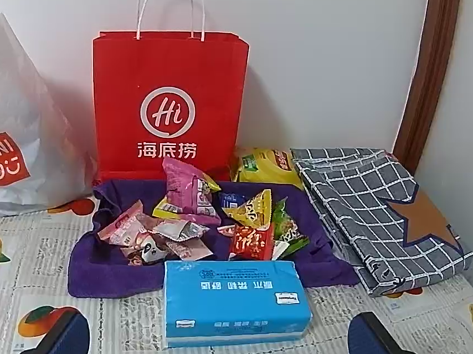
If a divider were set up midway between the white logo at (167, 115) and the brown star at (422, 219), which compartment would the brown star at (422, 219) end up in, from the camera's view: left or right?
Right.
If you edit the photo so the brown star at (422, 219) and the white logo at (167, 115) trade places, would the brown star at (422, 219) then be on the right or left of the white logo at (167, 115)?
Left.
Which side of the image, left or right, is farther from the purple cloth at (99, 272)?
Right.
